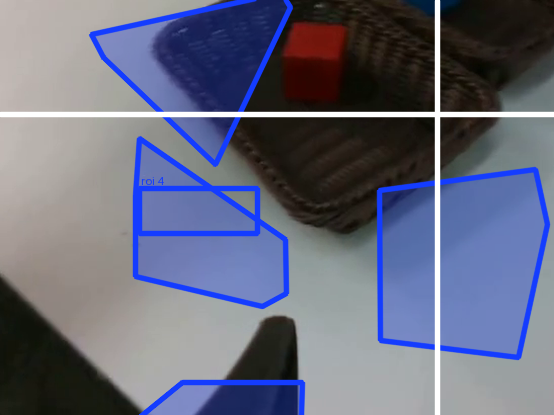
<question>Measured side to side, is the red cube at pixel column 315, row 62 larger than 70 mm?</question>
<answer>no</answer>
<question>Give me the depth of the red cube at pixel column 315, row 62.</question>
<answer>536 mm</answer>
